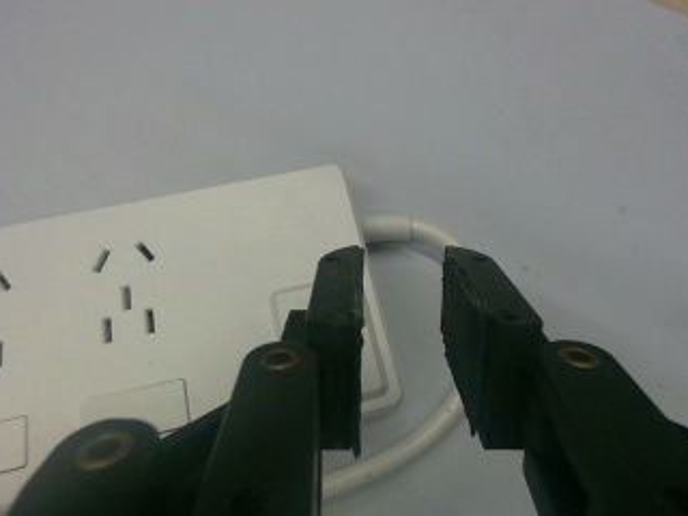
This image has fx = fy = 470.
Query: Pixel (467,228) is how far from pixel (289,282), in cm?
Result: ~7.7 cm.
Query: How far would I have to move to get from pixel (340,140) to pixel (403,416) in a straight line, in cm?
Result: ~11.4 cm.
Query: Determine whether pixel (295,188) is located at a distance greater than 11 cm from the camera. (yes/no)
Result: Yes.
Query: Where along the depth axis is pixel (403,416), counting from the camera, in cm?
Result: ~15.9 cm.
